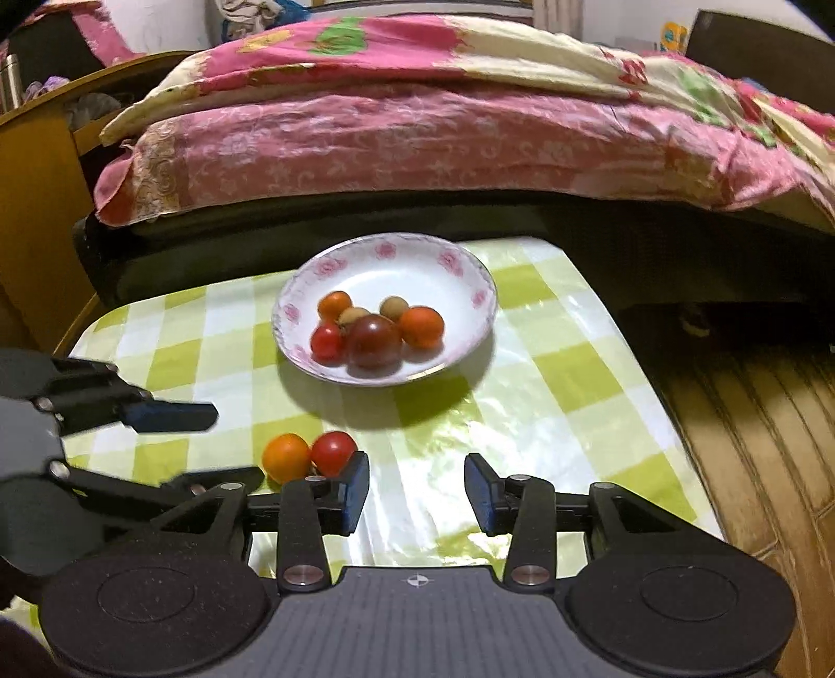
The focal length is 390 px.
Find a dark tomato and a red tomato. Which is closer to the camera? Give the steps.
Dark tomato: pixel (373, 340), depth ≈ 26.6 cm
Red tomato: pixel (334, 451), depth ≈ 22.5 cm
Depths: 22.5 < 26.6
Answer: red tomato
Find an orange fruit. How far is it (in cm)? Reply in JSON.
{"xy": [285, 457], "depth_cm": 22.4}
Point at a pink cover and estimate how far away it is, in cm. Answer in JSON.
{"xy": [417, 135], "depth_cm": 31.9}
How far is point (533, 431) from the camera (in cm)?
25.1
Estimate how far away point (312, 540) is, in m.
0.068
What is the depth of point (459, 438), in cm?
25.3
